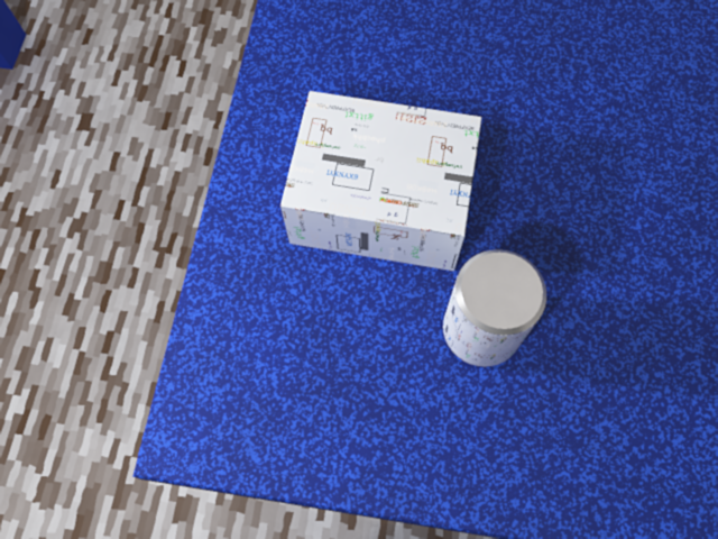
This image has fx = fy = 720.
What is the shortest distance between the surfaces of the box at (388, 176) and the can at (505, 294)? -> 27 mm
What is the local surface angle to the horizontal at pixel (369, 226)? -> 89 degrees
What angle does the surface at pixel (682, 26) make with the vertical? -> 90 degrees
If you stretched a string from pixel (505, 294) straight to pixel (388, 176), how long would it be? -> 155 mm
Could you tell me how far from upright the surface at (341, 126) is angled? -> 90 degrees
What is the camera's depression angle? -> 68 degrees
